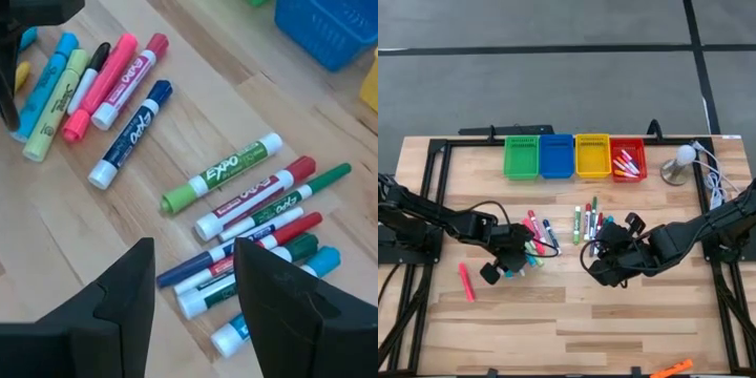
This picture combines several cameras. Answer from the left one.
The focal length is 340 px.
Depth-wise, along the approach, the markers near (245, 194) lies in front of the fingers by 6.6 inches.
The markers near (245, 194) is positioned to the gripper's right.
